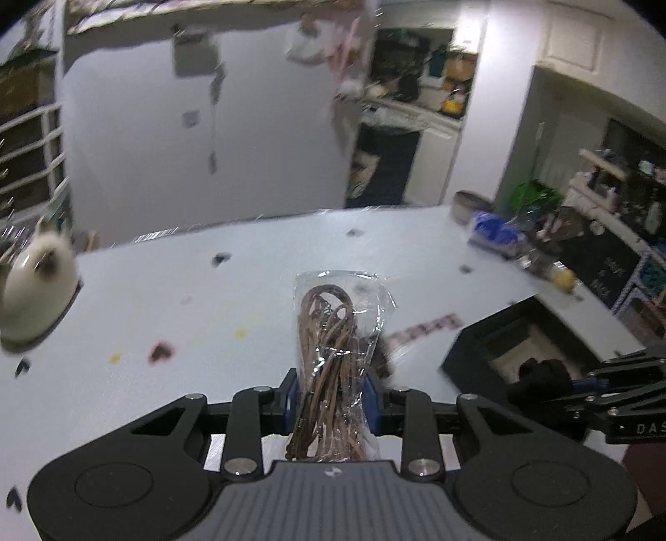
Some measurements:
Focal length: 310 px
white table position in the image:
(x=208, y=300)
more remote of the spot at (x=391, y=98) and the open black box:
The spot at (x=391, y=98).
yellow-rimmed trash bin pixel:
Can't see any yellow-rimmed trash bin.
